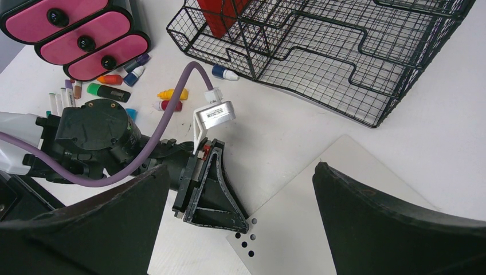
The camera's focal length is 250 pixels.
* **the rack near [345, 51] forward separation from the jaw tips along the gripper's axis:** 32 cm
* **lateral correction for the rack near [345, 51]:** Right
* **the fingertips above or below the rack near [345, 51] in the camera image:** Below
